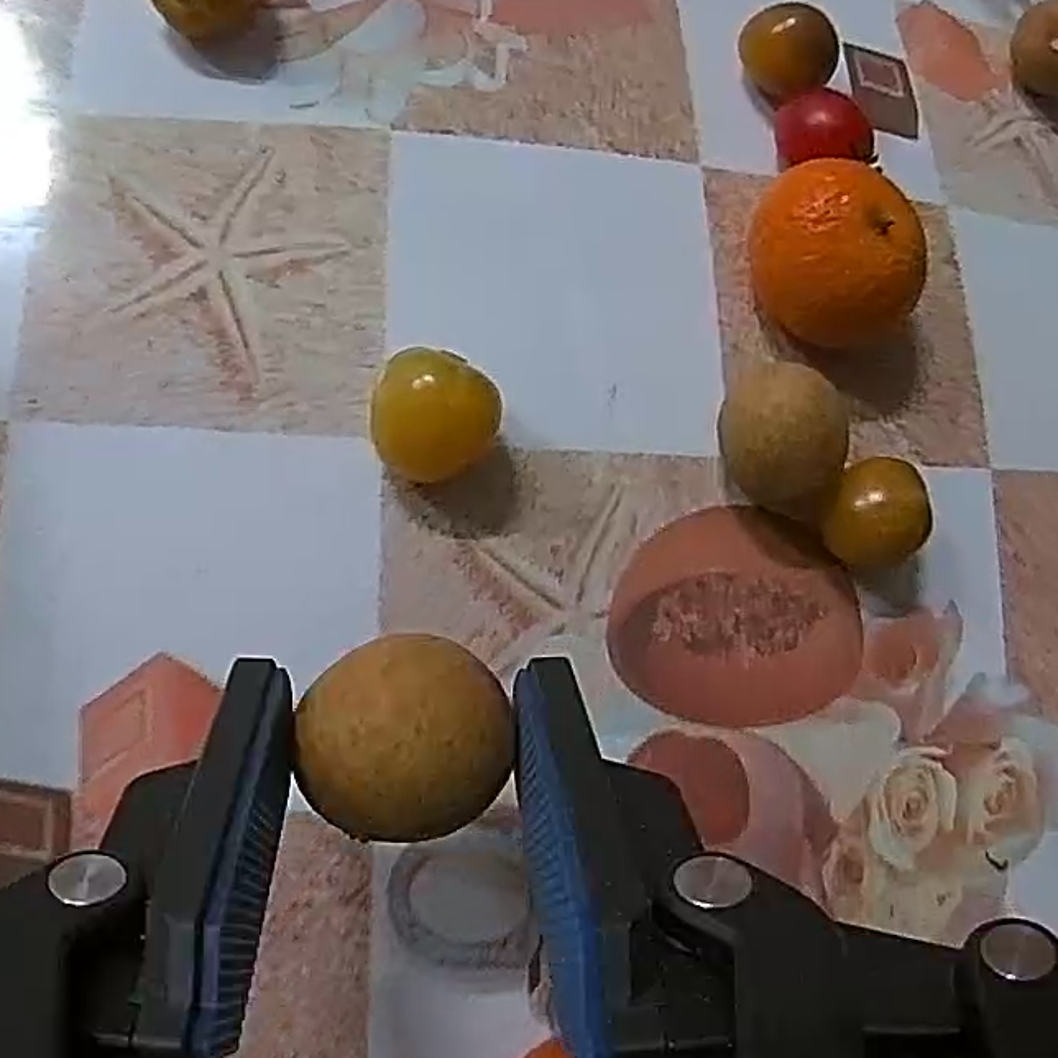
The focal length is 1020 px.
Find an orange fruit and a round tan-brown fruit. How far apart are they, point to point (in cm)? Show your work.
Orange fruit: at (833, 235), depth ≈ 17.0 cm
Round tan-brown fruit: at (404, 725), depth ≈ 10.8 cm
Gap across the image ≈ 10.3 cm
Depth gap = 17.0 − 10.8 = 6.2 cm
Distance = √(gap across the image² + depth gap²) = √(10.3² + 6.2²) = 12.0 cm
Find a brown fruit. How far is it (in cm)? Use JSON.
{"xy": [1052, 43], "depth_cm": 20.8}
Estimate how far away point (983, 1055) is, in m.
0.05
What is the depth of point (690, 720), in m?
0.17
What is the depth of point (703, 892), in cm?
7.6
